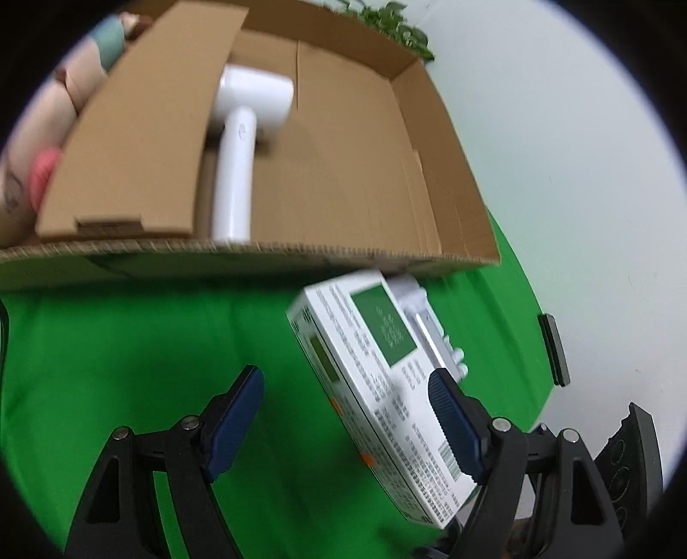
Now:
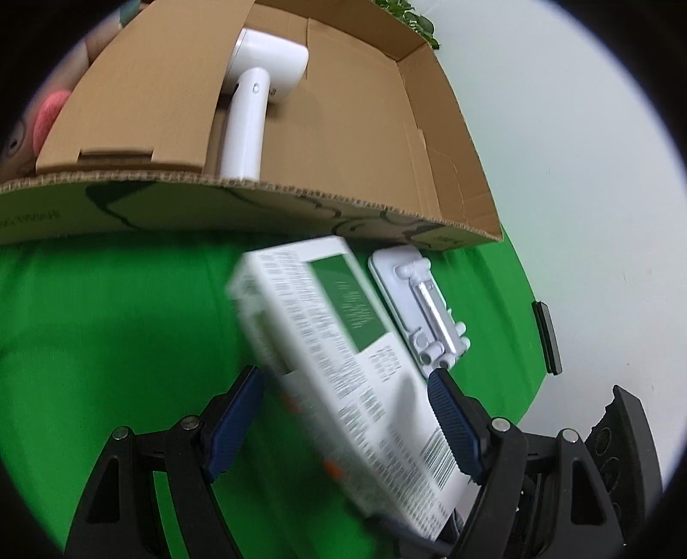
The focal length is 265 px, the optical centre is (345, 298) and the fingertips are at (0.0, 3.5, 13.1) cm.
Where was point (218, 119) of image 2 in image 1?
[209, 162]
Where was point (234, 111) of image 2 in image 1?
[222, 157]
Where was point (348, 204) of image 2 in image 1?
[332, 255]
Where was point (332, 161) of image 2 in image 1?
[326, 196]
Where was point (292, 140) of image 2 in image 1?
[285, 177]
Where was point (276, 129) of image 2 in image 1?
[268, 168]
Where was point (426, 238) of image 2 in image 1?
[421, 268]
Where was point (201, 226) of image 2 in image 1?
[198, 275]
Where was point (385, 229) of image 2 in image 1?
[378, 266]
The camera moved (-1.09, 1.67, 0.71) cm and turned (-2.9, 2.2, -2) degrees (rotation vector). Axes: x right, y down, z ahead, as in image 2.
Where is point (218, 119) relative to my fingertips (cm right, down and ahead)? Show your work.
In image 1: (209, 162)
Lens distortion: too large to triangulate
Estimated depth ≈ 13.8 cm
Right of the camera ≈ -8.8 cm
Down from the camera ≈ -12.4 cm
Offset = (right, down, depth) - fingertips = (-8.8, -12.4, 13.8) - (0.0, 3.5, 13.1) = (-8.8, -15.9, 0.7) cm
Between the fingers? no
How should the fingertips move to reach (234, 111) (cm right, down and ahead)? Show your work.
In image 1: (222, 157)
Lens distortion: too large to triangulate
Estimated depth ≈ 12.3 cm
Right of the camera ≈ -6.8 cm
Down from the camera ≈ -11.5 cm
Offset = (right, down, depth) - fingertips = (-6.8, -11.5, 12.3) - (0.0, 3.5, 13.1) = (-6.8, -15.0, -0.8) cm
Between the fingers? no
